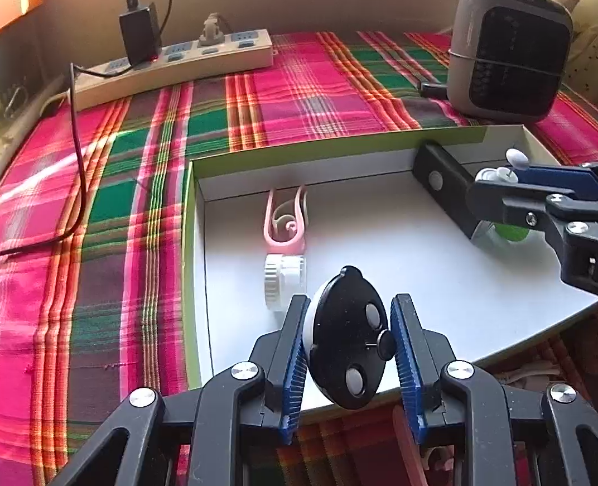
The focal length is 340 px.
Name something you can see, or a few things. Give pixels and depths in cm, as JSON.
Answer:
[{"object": "green-rimmed white box", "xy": [191, 229], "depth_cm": 17.1}, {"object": "pink clip", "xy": [285, 219], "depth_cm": 18.8}, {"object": "white ribbed cap", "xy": [283, 282], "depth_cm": 15.1}, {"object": "black oval gadget", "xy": [347, 340], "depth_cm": 10.3}]

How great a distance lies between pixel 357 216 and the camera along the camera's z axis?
20.4 centimetres

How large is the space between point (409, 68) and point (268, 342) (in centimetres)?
36.8

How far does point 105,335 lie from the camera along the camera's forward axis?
0.537ft

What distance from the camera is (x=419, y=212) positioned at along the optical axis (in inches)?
8.05

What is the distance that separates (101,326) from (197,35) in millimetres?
452

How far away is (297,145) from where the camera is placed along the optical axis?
19.7cm

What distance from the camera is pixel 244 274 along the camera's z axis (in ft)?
0.601

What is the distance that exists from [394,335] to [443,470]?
75 millimetres

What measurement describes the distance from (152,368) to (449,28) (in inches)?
24.45

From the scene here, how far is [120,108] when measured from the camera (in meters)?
0.317

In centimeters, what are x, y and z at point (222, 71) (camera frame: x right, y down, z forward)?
(-8.9, -18.5, 33.9)

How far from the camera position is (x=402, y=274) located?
0.178 metres

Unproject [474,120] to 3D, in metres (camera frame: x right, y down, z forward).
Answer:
(0.158, -0.111, 0.270)

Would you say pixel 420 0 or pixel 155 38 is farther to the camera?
pixel 420 0

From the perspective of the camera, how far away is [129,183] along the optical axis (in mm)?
235

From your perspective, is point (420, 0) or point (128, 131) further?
point (420, 0)

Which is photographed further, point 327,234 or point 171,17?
point 171,17
